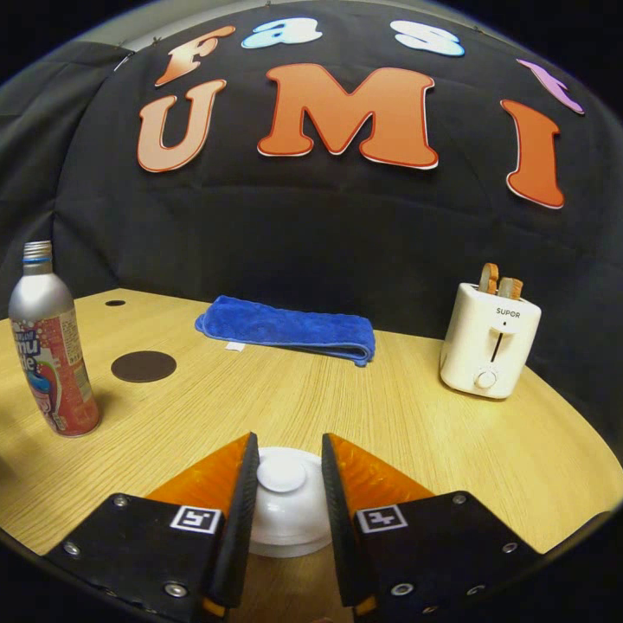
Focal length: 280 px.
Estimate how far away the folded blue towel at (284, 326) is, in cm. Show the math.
Physical size: about 34.1 cm
Endpoints: (205, 312), (375, 344)
Size in the image = sqrt((375 - 205)^2 + (344 - 312)^2) = 173 px
Depth = focal length * physical size / size in the image = 280 * 34.1 / 173 = 55.2 cm
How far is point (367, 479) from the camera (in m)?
0.095
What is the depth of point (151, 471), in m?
0.187
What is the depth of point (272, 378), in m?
0.373
